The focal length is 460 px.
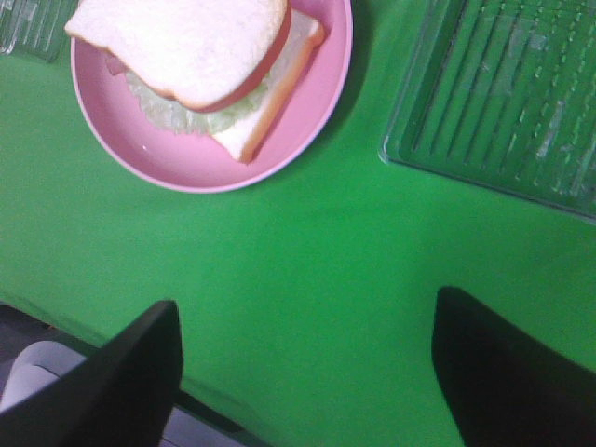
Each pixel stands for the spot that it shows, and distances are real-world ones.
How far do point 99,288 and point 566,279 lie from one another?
334 millimetres

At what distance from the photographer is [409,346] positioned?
0.309m

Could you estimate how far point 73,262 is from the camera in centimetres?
38.1

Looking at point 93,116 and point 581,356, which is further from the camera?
point 93,116

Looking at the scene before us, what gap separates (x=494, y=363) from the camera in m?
0.088

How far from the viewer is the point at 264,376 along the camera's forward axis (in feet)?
1.103

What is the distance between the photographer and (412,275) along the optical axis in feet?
1.013

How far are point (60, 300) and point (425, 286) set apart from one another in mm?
289

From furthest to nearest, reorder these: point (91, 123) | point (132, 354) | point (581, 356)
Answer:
1. point (91, 123)
2. point (581, 356)
3. point (132, 354)

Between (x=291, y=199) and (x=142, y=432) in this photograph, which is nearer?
(x=142, y=432)

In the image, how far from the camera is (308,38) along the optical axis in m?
0.305

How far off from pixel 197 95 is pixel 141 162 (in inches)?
3.20

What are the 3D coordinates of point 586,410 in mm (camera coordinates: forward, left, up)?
(67, -41, -29)

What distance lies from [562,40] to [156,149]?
279 millimetres

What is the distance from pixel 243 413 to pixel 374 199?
182 millimetres

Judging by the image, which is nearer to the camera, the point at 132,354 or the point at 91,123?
the point at 132,354

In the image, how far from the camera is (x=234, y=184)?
0.310 metres

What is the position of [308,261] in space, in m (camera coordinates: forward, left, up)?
(0.328, -0.007, -0.038)

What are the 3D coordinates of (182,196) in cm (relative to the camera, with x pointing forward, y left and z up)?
(35.3, 8.7, 0.8)

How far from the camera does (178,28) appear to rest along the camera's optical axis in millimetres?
292

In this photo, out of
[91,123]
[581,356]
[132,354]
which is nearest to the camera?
[132,354]

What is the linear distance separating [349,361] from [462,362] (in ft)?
0.755

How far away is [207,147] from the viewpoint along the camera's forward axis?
0.341m
